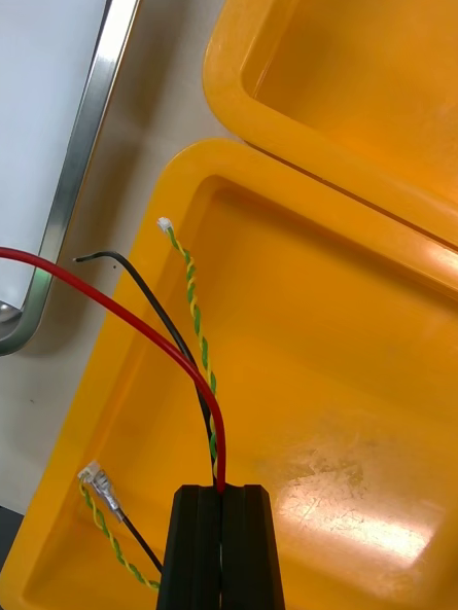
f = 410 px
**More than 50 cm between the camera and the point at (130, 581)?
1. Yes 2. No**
2

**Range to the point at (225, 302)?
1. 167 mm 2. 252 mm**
2

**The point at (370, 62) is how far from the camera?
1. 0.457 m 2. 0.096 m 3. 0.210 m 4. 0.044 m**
3

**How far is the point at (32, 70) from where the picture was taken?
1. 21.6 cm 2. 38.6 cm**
1

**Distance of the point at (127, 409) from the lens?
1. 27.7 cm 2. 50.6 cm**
1

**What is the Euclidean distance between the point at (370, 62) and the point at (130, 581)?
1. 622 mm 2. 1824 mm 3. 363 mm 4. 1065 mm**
3

